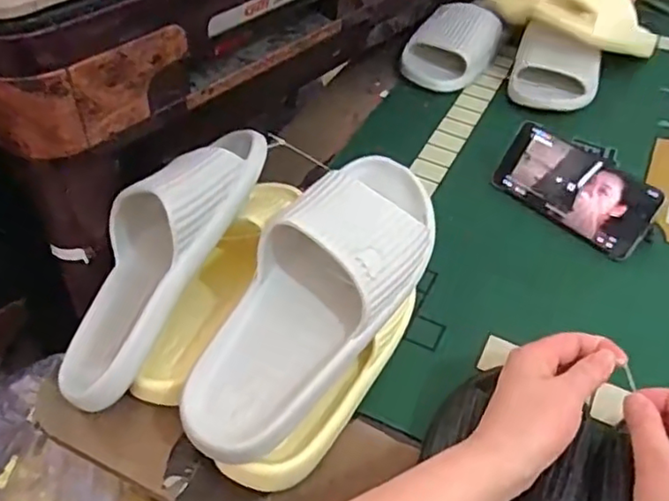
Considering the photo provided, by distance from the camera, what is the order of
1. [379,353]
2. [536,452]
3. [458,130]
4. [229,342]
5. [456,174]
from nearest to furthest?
[536,452] < [229,342] < [379,353] < [456,174] < [458,130]

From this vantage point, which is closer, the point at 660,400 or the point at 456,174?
the point at 660,400

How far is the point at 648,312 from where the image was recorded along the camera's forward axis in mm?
638

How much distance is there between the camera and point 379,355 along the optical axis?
494 millimetres

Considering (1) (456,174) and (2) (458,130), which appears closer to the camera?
(1) (456,174)

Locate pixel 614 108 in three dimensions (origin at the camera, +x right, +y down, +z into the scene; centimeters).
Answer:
(37.0, -18.7, 81.9)

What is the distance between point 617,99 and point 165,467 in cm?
72.8

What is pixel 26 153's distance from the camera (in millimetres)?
471

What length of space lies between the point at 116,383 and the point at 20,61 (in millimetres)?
235

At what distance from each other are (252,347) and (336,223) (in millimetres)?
107

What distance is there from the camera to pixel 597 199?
623 millimetres

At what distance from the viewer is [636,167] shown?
74.0 cm

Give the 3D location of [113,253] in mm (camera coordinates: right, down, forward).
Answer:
(-192, 3, 539)

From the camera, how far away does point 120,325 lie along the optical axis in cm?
49.8

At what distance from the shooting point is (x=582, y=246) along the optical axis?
2.129 ft

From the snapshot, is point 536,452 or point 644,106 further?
point 644,106

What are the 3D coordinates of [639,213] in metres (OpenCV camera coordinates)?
(0.295, -0.035, 0.601)

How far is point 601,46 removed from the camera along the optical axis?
841 mm

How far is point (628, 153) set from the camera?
754 millimetres

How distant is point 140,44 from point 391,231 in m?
0.234

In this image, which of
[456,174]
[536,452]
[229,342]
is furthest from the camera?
[456,174]

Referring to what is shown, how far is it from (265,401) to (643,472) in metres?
0.242

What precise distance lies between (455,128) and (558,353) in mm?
413
